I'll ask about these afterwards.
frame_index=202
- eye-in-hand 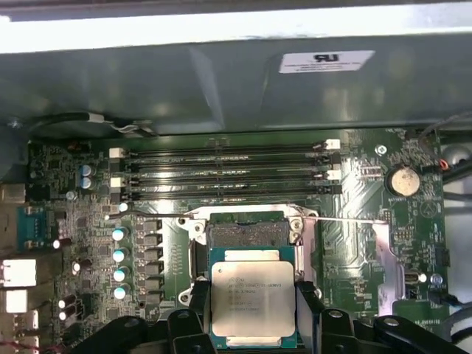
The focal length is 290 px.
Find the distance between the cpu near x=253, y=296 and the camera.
Maybe 0.150 metres.
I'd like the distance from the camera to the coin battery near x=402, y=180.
About 0.205 metres from the camera.
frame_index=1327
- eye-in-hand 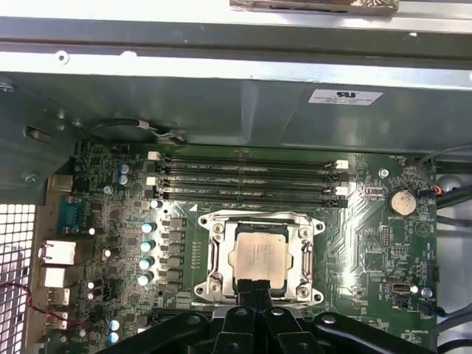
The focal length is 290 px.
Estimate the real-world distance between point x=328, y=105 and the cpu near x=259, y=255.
About 0.129 metres.
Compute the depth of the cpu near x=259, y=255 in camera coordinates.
I'd estimate 0.229 metres.
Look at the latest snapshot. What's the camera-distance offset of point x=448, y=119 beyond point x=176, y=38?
by 0.057 metres
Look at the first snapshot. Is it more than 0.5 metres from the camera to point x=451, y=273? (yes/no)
No.
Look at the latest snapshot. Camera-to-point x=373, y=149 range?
Maybe 0.233 metres.
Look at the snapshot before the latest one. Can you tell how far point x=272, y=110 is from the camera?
0.166 metres.
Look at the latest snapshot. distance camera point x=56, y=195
0.226 metres from the camera.
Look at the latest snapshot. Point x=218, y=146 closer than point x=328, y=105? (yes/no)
No.
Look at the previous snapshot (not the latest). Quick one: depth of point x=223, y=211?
The depth is 0.211 metres.
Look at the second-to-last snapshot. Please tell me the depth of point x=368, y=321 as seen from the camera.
It's about 0.208 metres away.
